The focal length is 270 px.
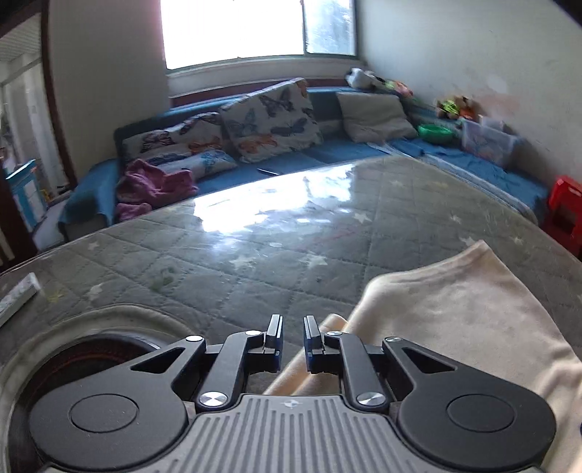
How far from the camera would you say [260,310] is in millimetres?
228

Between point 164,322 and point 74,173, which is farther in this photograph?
point 74,173

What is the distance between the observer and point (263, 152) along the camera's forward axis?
5.083ft

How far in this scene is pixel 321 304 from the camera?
0.752 ft

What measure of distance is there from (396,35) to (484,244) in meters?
2.803

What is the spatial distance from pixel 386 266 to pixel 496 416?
8.98 inches

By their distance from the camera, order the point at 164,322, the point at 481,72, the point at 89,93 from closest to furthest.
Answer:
1. the point at 164,322
2. the point at 89,93
3. the point at 481,72

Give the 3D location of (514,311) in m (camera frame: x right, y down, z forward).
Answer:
(0.210, 0.053, 0.188)

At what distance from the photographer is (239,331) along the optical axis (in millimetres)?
211

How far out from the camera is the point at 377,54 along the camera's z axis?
2.197 meters

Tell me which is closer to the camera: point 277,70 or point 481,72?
point 481,72

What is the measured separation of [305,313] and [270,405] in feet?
0.541

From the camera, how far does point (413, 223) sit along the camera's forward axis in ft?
1.056

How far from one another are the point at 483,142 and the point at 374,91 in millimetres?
1006

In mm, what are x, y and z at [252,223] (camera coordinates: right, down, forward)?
(-52, -41, 339)

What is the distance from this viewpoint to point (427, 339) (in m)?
0.183

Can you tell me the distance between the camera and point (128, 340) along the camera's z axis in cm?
20.5
